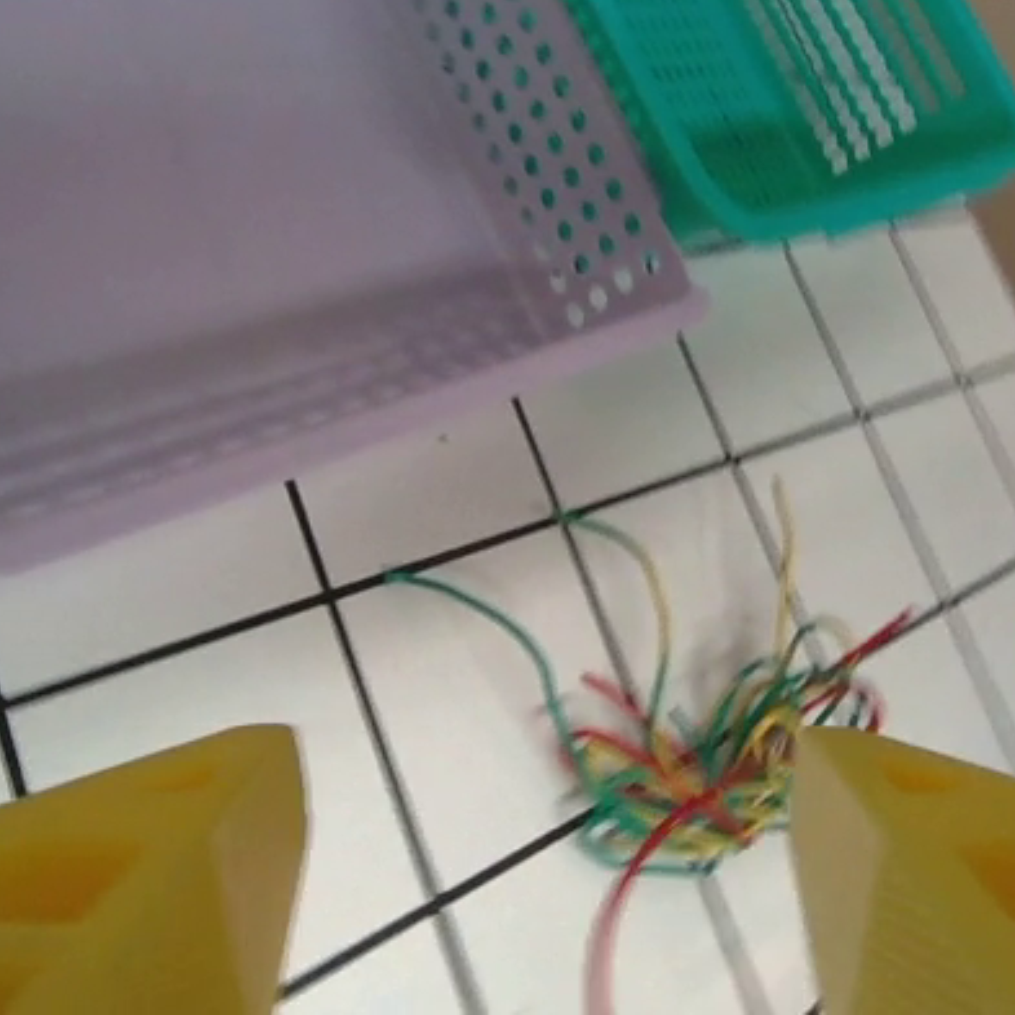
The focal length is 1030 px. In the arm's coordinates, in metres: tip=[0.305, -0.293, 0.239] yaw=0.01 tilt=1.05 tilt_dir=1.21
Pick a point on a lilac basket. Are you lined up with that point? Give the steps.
Lilac basket: at (194, 156)
Spot straight below the gripper: (75, 873)
Offset right in the picture ≈ -0.007 m (measured in the arm's xy plane; from this camera angle, the point appears right of the landing spot)
Offset up in the picture ≈ 0.230 m
Picture right, in the arm's axes = (cos(yaw), sin(yaw)) = (cos(0.01), sin(0.01)) = (1.000, 0.010)
Picture up, in the arm's axes = (-sin(yaw), cos(yaw)) = (-0.010, 1.000)
Move = offset right × picture right + offset up × picture up = -0.007 × (1.000, 0.010) + 0.230 × (-0.010, 1.000) = (-0.009, 0.230) m
New position = tip + move = (0.305, -0.293) + (-0.009, 0.230) = (0.296, -0.063) m
Distance to move = √((-0.009)² + 0.230²) = 0.230 m
Lined up (within 0.02 m)? 0.230 ≥ 0.02, so no
